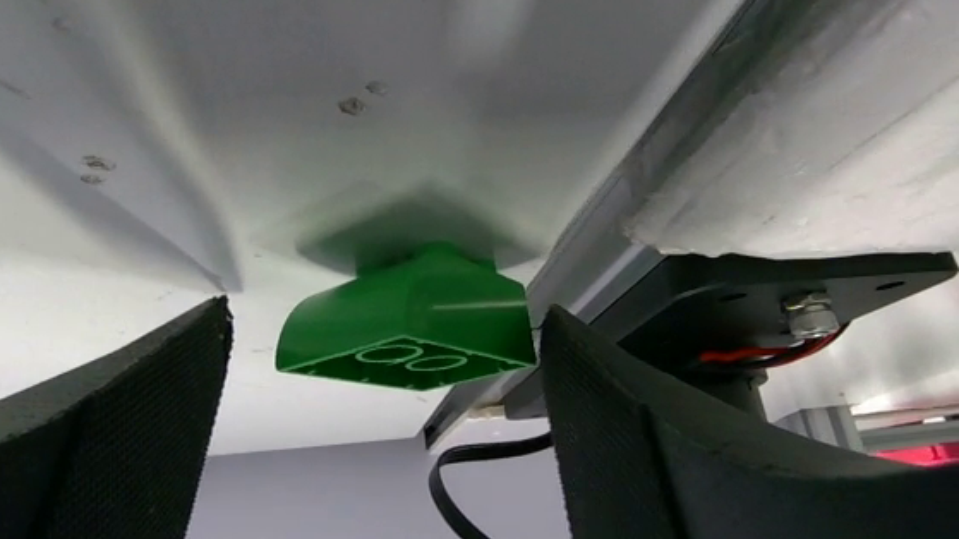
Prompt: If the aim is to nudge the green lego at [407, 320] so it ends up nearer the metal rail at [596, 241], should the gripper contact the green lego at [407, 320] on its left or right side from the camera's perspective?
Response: left

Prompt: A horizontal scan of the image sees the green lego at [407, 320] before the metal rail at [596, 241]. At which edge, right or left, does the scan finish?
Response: right

